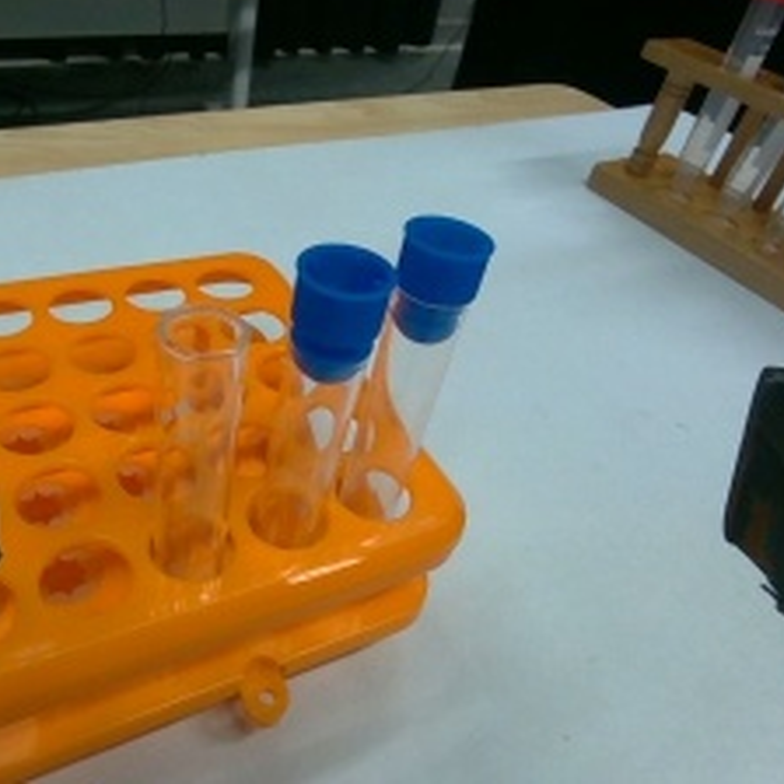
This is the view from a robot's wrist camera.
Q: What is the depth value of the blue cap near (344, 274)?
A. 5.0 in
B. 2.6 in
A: A.
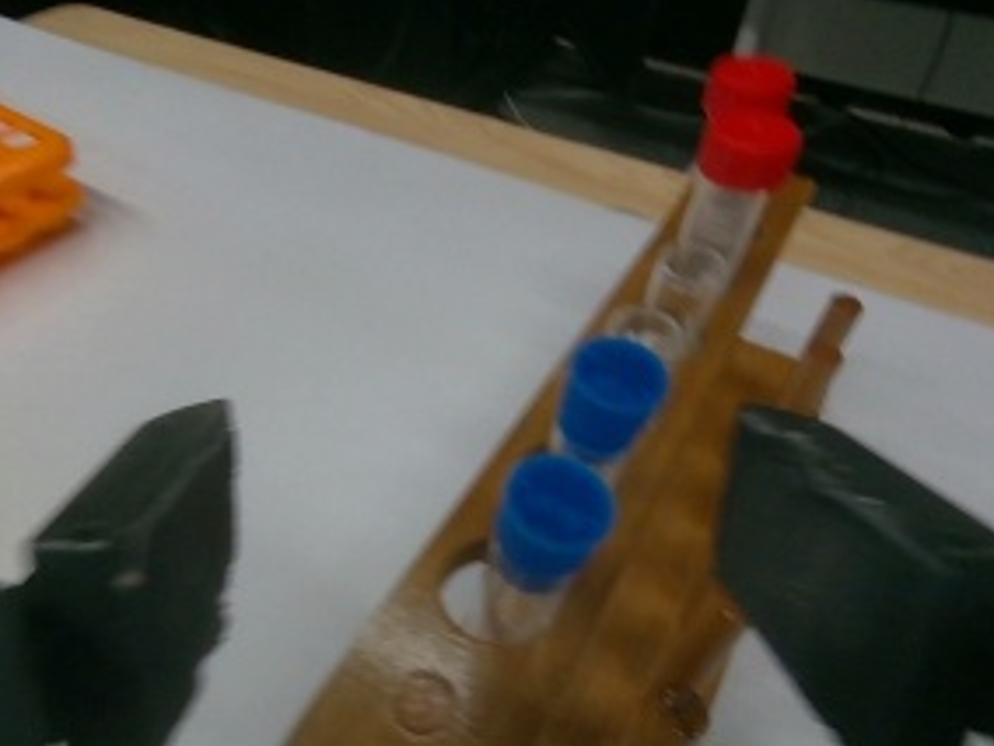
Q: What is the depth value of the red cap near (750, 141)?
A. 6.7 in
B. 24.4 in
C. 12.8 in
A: A.
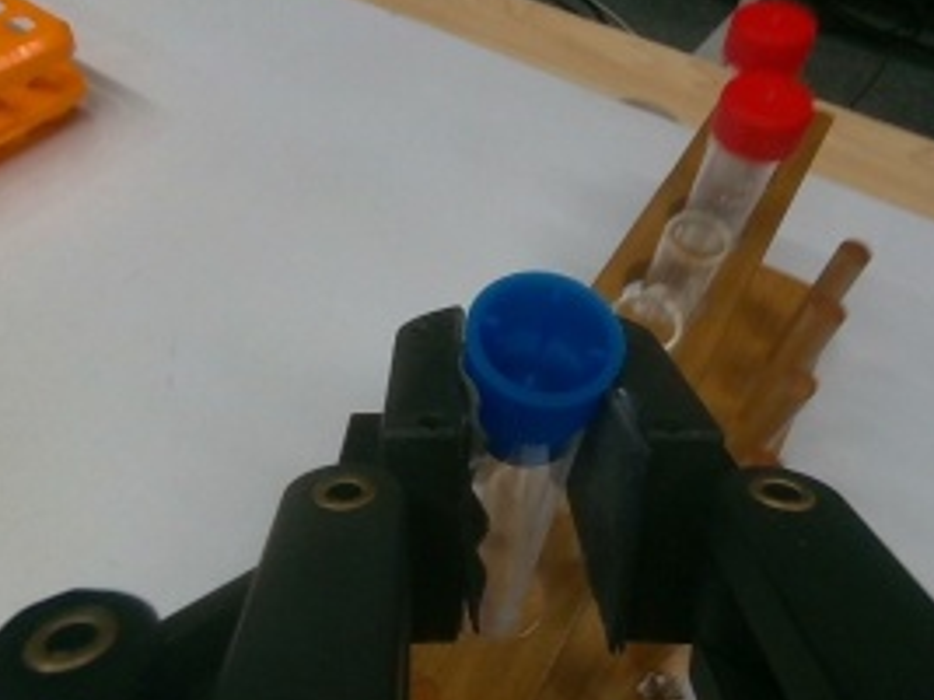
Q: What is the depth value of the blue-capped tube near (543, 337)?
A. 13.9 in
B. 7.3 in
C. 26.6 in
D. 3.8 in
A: D.
